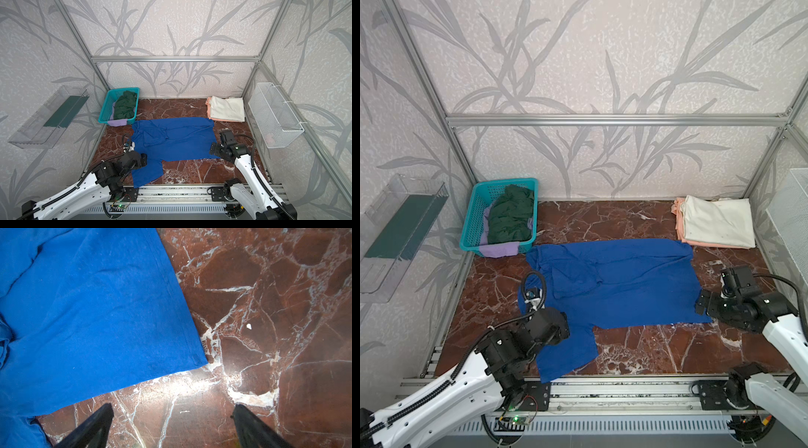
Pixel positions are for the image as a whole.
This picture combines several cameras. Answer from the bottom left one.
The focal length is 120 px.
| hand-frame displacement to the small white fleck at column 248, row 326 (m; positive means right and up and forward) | (0.104, 0.027, 0.090) |
